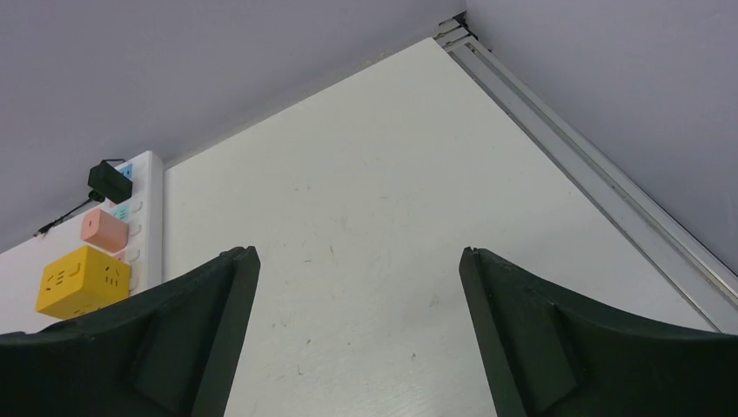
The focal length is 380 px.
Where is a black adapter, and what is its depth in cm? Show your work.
Pixel: (109, 182)
Opposite edges: (102, 194), (119, 172)
Size in the image = √((119 − 102)² + (194 − 172)²) = 28 px
Real size ≈ 3.7 cm
Depth = focal length × real size ÷ size in the image = 380 × 3.7 ÷ 28 = 50.2 cm
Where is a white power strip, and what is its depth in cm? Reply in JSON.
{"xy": [23, 261], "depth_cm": 58.2}
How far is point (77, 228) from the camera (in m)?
0.589
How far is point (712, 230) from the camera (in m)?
0.331
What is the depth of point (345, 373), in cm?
34.9
